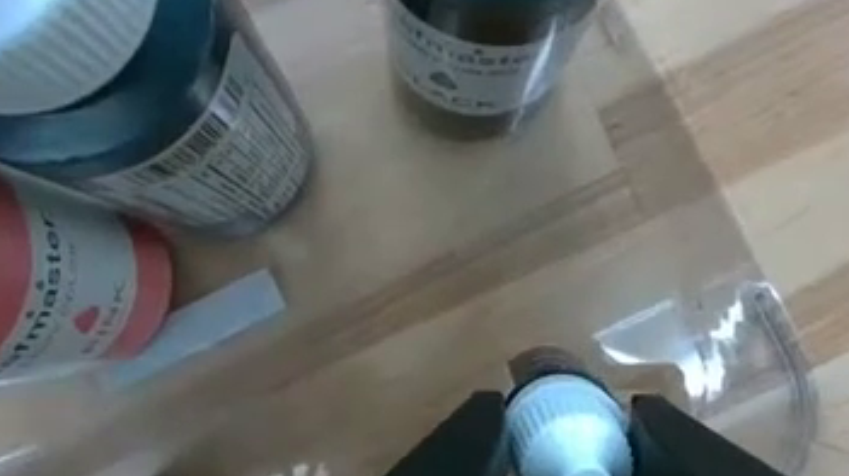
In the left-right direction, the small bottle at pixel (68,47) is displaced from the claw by 48 millimetres to the left.
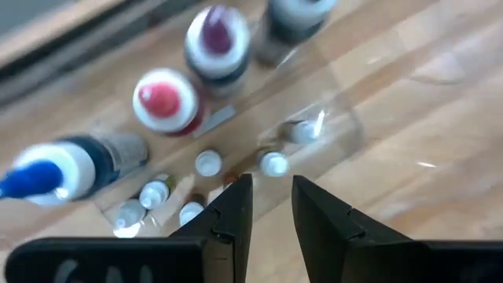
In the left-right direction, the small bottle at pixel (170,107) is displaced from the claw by 46 millimetres to the left.
